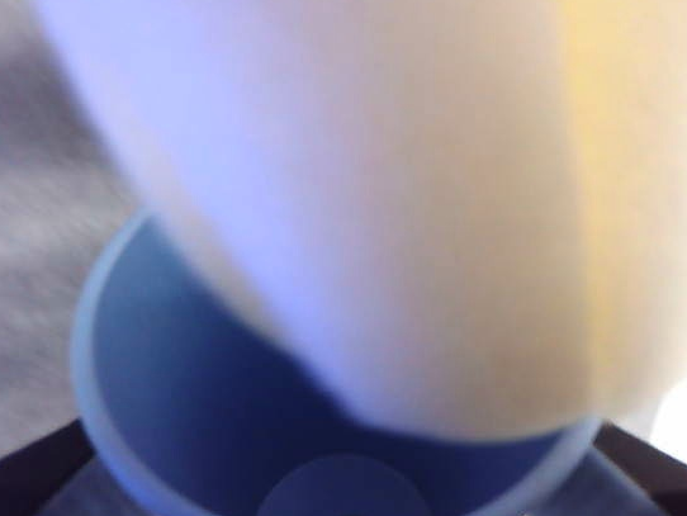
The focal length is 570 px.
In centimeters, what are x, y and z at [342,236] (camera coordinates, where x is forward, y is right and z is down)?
(9.4, 0.0, -0.4)

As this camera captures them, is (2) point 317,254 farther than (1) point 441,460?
No

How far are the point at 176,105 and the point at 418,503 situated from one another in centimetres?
11.6

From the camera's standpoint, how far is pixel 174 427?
0.338ft

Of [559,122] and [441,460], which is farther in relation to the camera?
[441,460]

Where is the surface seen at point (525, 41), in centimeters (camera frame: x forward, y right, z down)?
(8.4, 2.7, -3.2)

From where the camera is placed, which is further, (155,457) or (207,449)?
(207,449)

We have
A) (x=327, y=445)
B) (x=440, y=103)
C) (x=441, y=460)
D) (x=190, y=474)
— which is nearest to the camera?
(x=440, y=103)

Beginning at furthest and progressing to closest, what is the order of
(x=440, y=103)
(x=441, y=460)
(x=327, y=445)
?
(x=327, y=445) > (x=441, y=460) > (x=440, y=103)

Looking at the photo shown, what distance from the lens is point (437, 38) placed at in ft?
0.271

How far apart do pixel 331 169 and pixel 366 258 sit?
0.052 ft

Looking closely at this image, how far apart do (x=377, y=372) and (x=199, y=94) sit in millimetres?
57

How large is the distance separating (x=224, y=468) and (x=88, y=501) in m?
0.051

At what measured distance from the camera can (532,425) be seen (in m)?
0.097

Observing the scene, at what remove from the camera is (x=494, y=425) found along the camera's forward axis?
10.0 centimetres

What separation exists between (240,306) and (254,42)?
0.055m

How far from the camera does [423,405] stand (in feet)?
0.338

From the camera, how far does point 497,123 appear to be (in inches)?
3.39

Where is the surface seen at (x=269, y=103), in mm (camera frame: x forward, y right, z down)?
(91, -12, -24)

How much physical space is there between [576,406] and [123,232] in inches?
2.96

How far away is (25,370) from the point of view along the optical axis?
15.3 centimetres

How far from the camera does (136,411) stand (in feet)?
0.285

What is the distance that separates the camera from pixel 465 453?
121 millimetres
